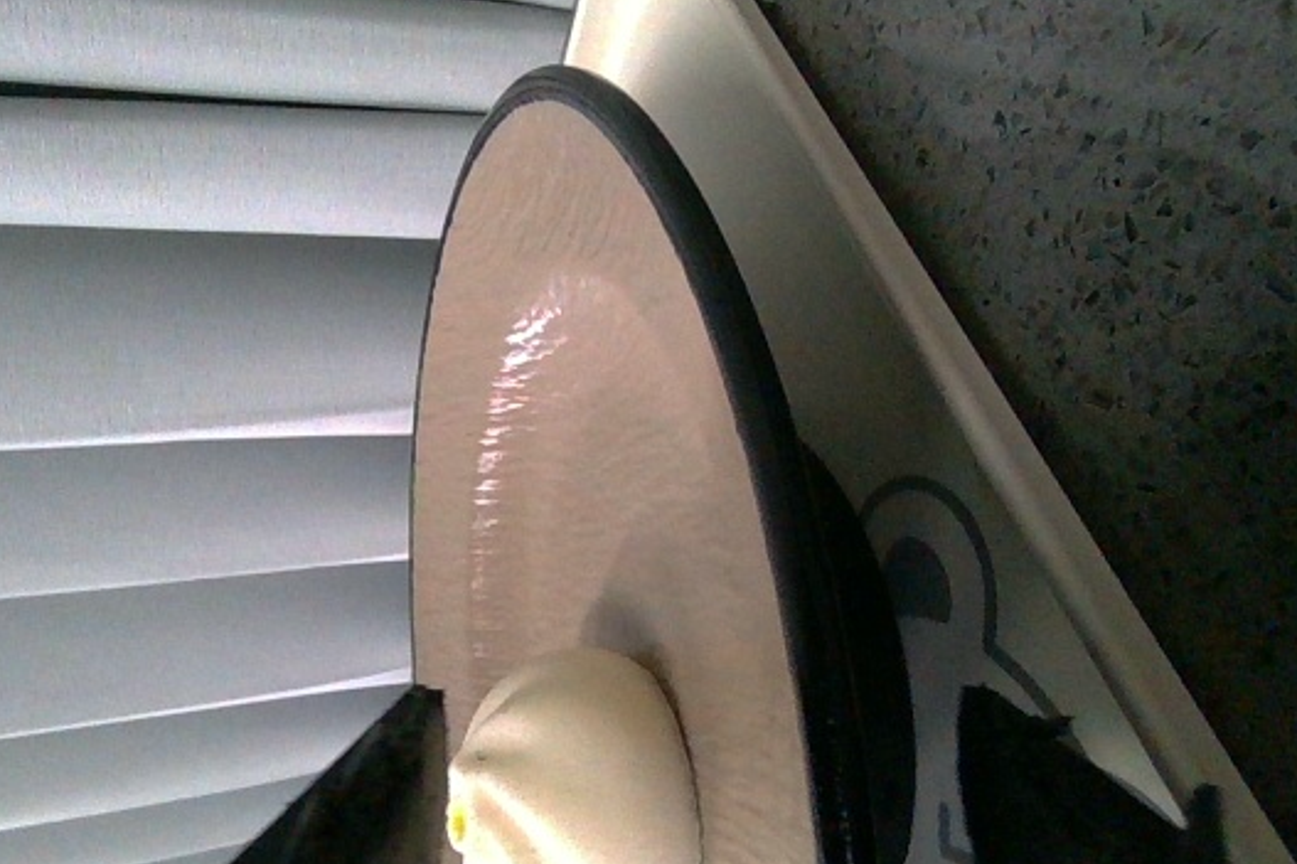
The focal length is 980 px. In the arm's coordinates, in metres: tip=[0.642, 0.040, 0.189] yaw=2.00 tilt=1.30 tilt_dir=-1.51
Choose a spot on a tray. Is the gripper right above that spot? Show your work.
Tray: pixel (897, 385)
Where the gripper would land: (678, 714)
Offset right in the picture ≈ -0.036 m (as if seen from straight overhead; perspective puts the point's pixel right of the landing spot)
Offset up in the picture ≈ 0.031 m
Picture right, in the arm's axes = (cos(yaw), sin(yaw)) = (cos(2.00), sin(2.00)) = (-0.416, 0.909)
Picture up, in the arm's axes = (-sin(yaw), cos(yaw)) = (-0.909, -0.416)
Move = offset right * picture right + offset up * picture up = -0.036 * (-0.416, 0.909) + 0.031 * (-0.909, -0.416) = (-0.013, -0.046) m
New position = tip + move = (0.642, 0.040) + (-0.013, -0.046) = (0.629, -0.006) m
Distance to move = sqrt((-0.013)^2 + (-0.046)^2) = 0.048 m
Lined up (within 0.02 m)? 0.048 >= 0.02, so no
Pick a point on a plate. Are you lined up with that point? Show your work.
Plate: pixel (554, 510)
Where the gripper would land: (678, 714)
Offset right in the picture ≈ -0.140 m
Offset up in the picture ≈ -0.006 m (as if seen from straight overhead; perspective puts the point's pixel above the landing spot)
Picture right, in the arm's axes = (cos(yaw), sin(yaw)) = (cos(2.00), sin(2.00)) = (-0.416, 0.909)
Picture up, in the arm's axes = (-sin(yaw), cos(yaw)) = (-0.909, -0.416)
Move = offset right * picture right + offset up * picture up = -0.140 * (-0.416, 0.909) + (-0.006) * (-0.909, -0.416) = (0.064, -0.125) m
New position = tip + move = (0.642, 0.040) + (0.064, -0.125) = (0.706, -0.085) m
Distance to move = sqrt(0.064^2 + (-0.125)^2) = 0.140 m
Lined up (within 0.02 m)? 0.140 >= 0.02, so no
